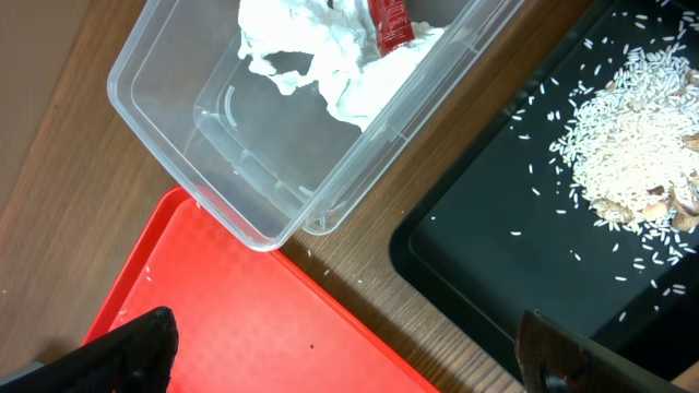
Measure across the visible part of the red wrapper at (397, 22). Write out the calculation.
Physical size ≈ 2.6 cm
Edges: (376, 28), (410, 20)
Size in pixels = √((410 − 376)² + (28 − 20)²) = 35 px
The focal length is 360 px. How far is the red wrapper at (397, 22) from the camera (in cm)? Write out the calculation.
Distance from the camera = focal length × physical size / size in pixels = 360 × 2.6 / 35 = 26.7 cm
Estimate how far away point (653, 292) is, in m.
0.25
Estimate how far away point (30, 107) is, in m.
0.44
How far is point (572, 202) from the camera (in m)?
0.26
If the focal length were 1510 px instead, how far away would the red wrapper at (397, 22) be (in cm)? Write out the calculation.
Distance from the camera = focal length × physical size / size in pixels = 1510 × 2.6 / 35 = 112.2 cm
